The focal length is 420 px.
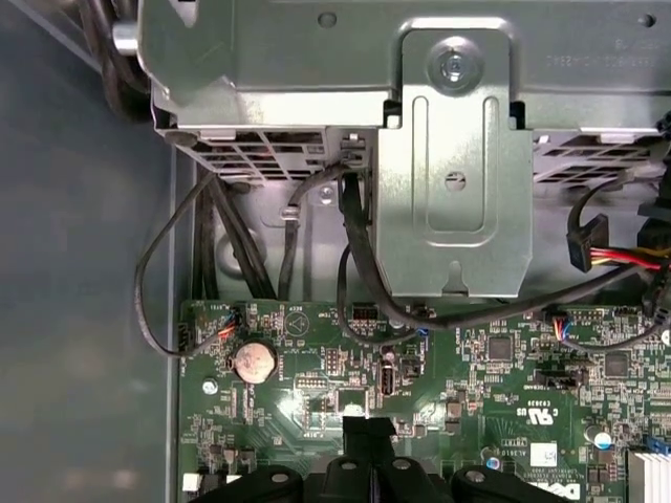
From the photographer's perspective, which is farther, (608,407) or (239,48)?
(608,407)

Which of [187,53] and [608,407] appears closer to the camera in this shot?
[187,53]

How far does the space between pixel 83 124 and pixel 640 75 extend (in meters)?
0.18

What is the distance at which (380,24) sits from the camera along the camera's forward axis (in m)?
0.13

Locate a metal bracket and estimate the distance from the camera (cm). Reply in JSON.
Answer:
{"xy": [451, 189], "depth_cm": 12.8}

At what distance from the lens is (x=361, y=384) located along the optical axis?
20.9 cm

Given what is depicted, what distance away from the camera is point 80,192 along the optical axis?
13.8cm

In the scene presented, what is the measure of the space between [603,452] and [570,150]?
151 millimetres

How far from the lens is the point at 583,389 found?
0.21 meters

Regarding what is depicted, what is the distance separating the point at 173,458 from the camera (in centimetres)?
20.8

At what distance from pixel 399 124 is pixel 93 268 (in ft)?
0.38

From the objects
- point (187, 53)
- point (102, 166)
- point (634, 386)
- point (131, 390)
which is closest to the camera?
point (187, 53)

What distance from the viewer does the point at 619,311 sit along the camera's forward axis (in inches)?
8.10

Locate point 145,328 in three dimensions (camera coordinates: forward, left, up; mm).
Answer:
(172, 79, -30)

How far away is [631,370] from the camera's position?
205 millimetres

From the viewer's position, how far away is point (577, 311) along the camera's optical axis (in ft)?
0.68

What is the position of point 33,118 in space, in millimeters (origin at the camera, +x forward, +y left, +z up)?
(117, 86, 39)

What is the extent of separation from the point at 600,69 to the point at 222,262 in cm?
18.7
